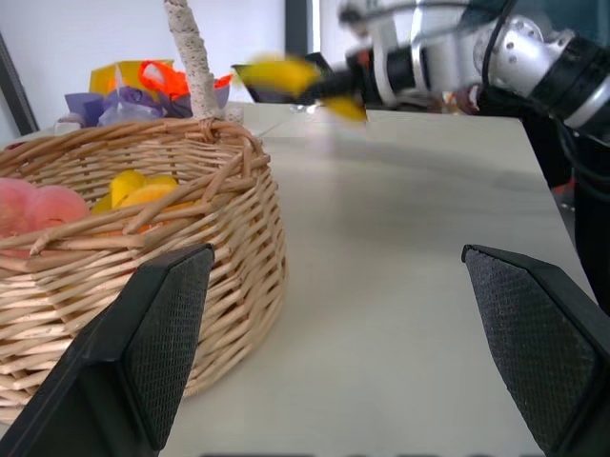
### Give me the range from the camera to the surface at column 547, row 73.
approx. 302 millimeters

### How far is the surface at column 215, row 335 from where the picture was taken?
approx. 192 millimeters

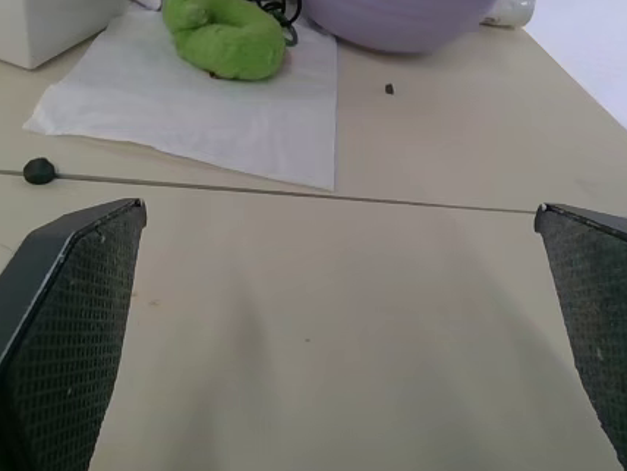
### Give me the range from the camera to the surface at column 308, row 294.
approx. 187 millimeters

### How far is the surface at column 314, row 99 from where the picture was taken?
approx. 304 millimeters

